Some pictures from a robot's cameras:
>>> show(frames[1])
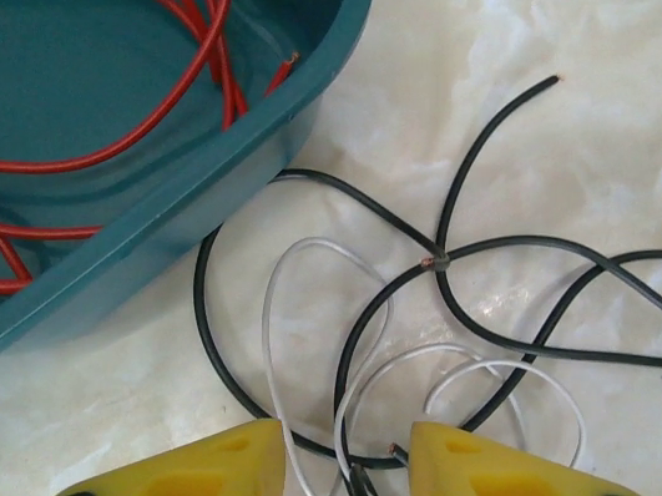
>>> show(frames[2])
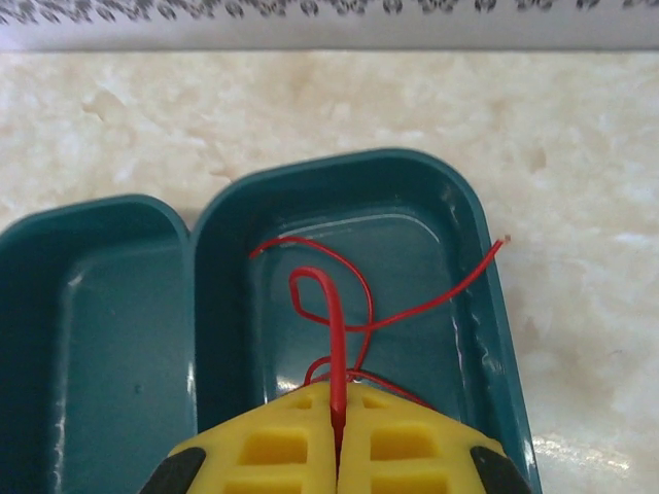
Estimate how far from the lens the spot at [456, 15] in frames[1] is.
177 mm.

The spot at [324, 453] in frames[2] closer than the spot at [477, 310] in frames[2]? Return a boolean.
True

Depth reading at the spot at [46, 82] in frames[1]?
162 mm.

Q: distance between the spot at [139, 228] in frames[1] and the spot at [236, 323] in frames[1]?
70 mm.

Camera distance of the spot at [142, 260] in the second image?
316 mm.

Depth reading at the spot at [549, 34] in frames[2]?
272 mm.

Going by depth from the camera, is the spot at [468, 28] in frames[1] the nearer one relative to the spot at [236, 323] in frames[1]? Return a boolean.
False

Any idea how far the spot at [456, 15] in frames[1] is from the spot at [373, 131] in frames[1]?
55 mm.

